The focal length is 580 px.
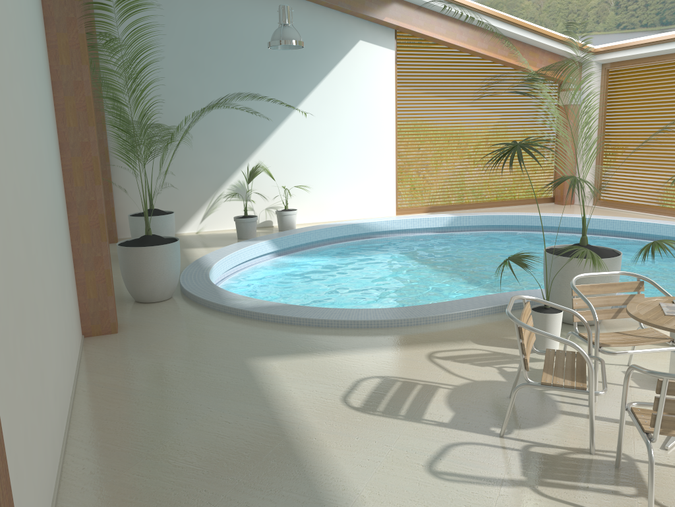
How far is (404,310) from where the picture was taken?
18.3ft

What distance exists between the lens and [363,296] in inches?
288

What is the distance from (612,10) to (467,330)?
594 inches

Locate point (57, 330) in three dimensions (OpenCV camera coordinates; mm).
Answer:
(-1776, 487, 3709)

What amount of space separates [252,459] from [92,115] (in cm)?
332

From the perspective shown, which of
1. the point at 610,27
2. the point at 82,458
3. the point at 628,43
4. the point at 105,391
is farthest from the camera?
the point at 610,27

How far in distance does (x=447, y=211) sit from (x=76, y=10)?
894cm

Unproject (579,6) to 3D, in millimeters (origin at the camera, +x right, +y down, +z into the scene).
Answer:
(6952, -7065, 16775)

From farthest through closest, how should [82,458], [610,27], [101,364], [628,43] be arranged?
[610,27], [628,43], [101,364], [82,458]

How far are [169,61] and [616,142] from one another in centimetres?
926

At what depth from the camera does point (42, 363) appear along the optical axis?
301 centimetres

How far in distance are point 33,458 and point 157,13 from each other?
29.4ft

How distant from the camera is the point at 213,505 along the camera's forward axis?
113 inches

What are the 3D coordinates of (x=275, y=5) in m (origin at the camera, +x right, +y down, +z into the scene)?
(-1.10, -4.44, 10.48)

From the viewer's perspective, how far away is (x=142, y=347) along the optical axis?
16.5 feet

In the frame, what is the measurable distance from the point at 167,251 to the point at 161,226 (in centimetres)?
239

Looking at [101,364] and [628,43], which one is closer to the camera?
[101,364]

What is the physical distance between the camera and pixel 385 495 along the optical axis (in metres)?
2.90

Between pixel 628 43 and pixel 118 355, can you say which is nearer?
pixel 118 355

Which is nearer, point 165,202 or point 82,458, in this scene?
point 82,458

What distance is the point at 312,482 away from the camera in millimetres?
3025

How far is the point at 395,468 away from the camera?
313 centimetres

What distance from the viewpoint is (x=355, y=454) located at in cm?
327
